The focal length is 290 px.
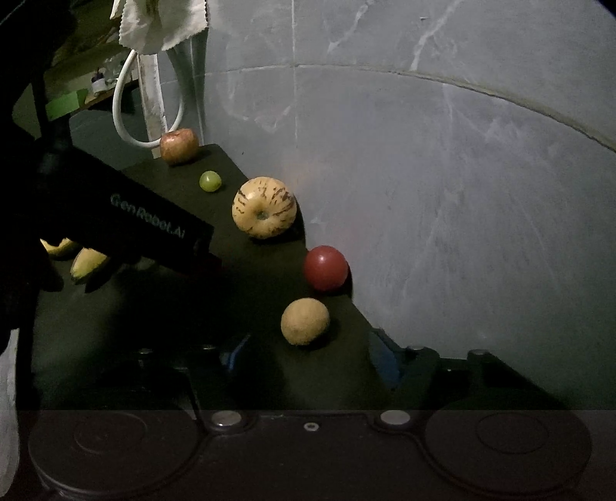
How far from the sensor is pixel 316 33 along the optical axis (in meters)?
0.134

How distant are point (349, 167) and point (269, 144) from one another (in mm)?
135

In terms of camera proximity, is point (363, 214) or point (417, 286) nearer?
point (417, 286)

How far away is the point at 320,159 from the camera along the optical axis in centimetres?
18.7

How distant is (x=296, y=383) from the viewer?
0.493ft

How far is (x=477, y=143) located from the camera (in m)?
0.082

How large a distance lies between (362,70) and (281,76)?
10.4 cm

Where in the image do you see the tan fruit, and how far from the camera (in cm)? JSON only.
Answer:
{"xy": [305, 322], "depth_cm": 15.6}

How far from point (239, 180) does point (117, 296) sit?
8.53 inches

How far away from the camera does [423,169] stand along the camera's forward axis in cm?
11.2

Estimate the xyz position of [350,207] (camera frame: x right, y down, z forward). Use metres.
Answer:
(0.023, -0.035, 0.174)

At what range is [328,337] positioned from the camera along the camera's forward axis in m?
0.174

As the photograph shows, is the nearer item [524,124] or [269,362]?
[524,124]

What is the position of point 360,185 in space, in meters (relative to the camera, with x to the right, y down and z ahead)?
(0.027, -0.044, 0.157)

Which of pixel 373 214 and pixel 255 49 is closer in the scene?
pixel 373 214

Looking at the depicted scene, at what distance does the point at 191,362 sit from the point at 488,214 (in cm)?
11.5

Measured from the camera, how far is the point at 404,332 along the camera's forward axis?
0.528 feet

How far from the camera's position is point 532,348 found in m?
0.082
